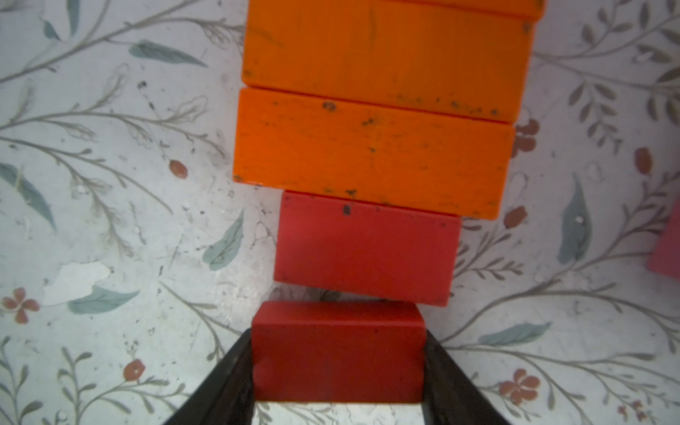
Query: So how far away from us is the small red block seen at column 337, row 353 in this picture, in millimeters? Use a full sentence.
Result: The small red block seen at column 337, row 353 is at a depth of 82 mm.
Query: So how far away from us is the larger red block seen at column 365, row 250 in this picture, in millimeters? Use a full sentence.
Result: The larger red block seen at column 365, row 250 is at a depth of 80 mm.
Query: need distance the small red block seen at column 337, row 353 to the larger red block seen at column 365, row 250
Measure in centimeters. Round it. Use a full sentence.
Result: The distance of the small red block seen at column 337, row 353 from the larger red block seen at column 365, row 250 is about 3 cm.
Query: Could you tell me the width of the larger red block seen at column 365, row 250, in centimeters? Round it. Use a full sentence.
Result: To grasp the larger red block seen at column 365, row 250, the gripper must open about 3 cm.
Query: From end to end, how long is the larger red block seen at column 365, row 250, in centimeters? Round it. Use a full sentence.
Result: The longest side of the larger red block seen at column 365, row 250 is approximately 6 cm.
